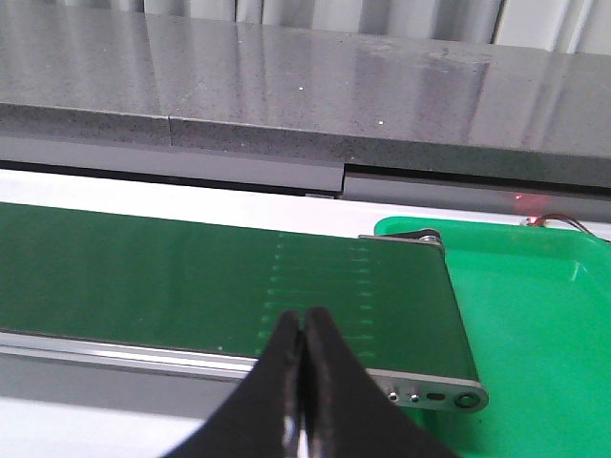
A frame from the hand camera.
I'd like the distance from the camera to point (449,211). about 610 millimeters
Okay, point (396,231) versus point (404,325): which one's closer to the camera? point (404,325)
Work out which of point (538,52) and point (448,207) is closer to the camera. point (448,207)
